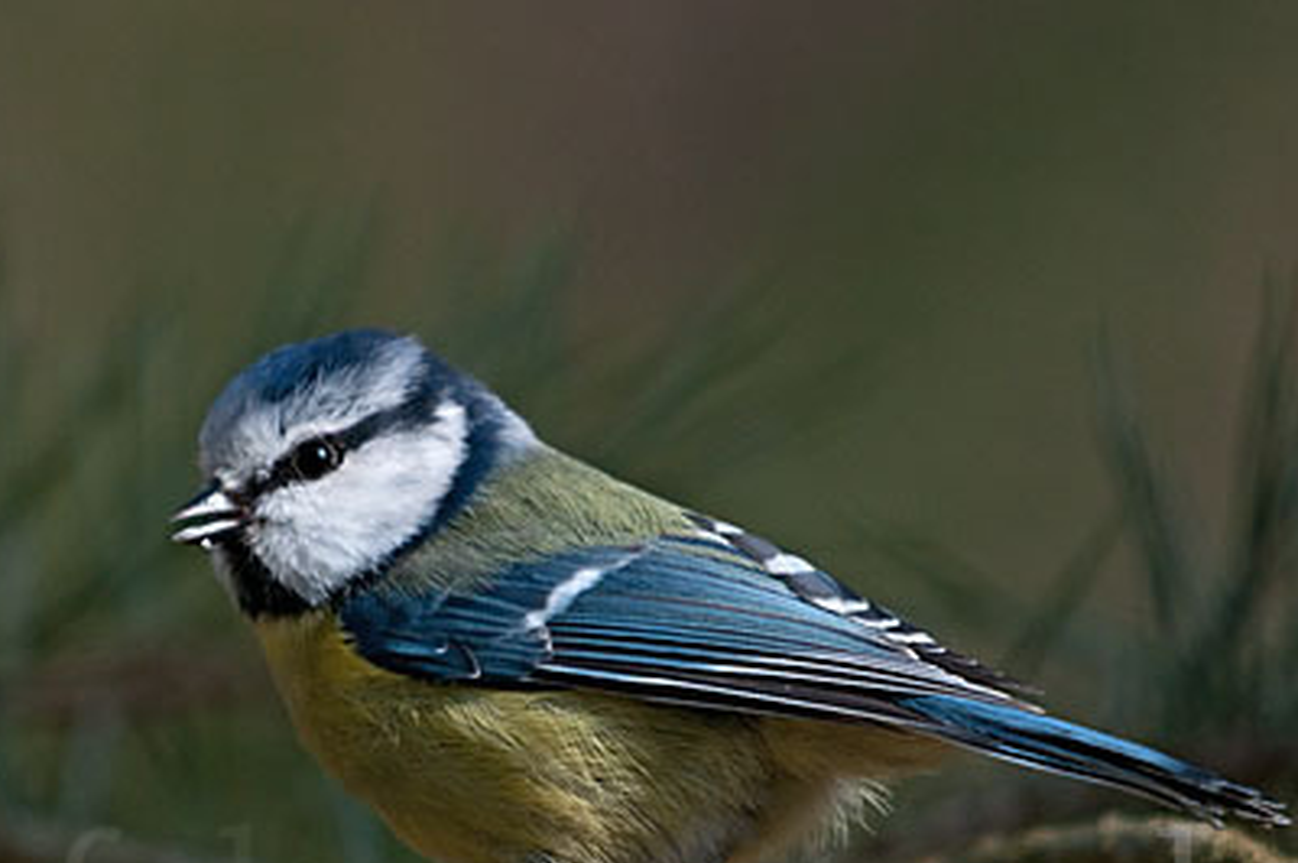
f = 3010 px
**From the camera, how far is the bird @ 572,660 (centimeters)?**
28.7 centimeters or so.

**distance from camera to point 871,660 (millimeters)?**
Roughly 279 millimeters from the viewpoint.

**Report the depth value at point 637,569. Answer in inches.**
The depth is 11.8 inches.

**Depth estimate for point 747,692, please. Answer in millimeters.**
About 277 millimeters from the camera.

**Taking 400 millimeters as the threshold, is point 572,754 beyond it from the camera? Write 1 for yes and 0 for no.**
0

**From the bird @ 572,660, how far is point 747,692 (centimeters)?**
About 1.9 centimeters, straight-line.

